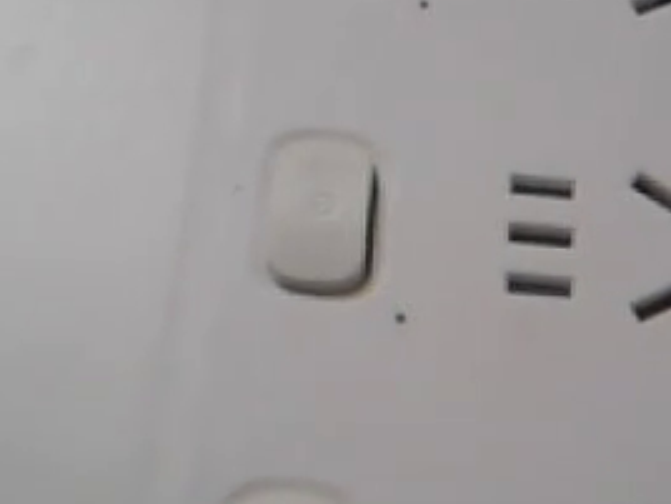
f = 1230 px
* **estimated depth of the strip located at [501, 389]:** 12.9 centimeters
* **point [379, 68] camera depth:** 14.5 centimeters
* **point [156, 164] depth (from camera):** 17.4 centimeters
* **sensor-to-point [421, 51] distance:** 14.6 centimeters
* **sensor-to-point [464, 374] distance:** 12.9 centimeters
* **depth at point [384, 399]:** 12.8 centimeters
